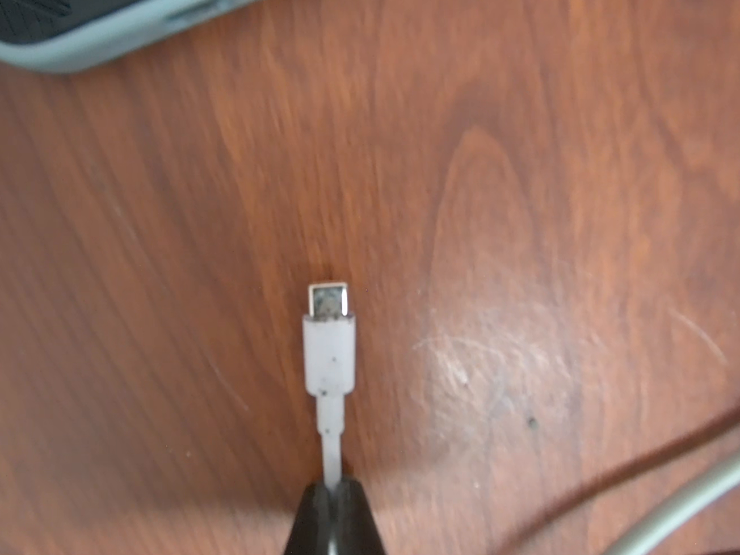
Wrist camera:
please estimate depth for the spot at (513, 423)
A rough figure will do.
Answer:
It's roughly 0.10 m from the lens.
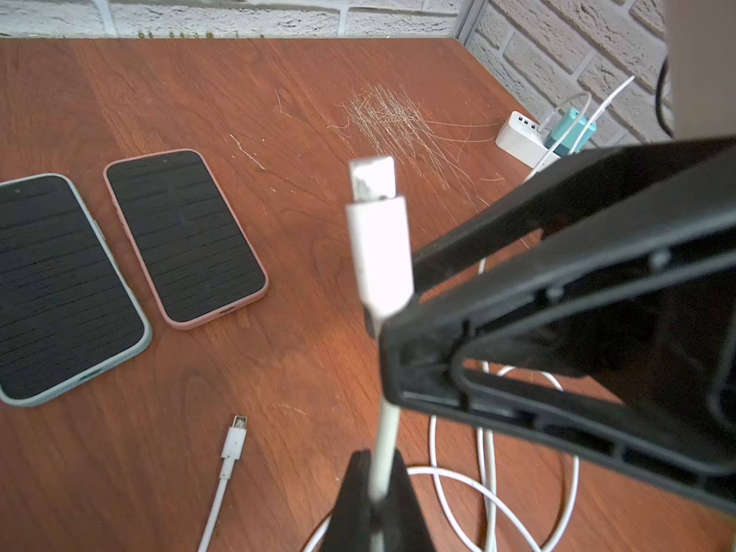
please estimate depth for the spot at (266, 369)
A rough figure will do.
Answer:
It's roughly 0.22 m from the lens.
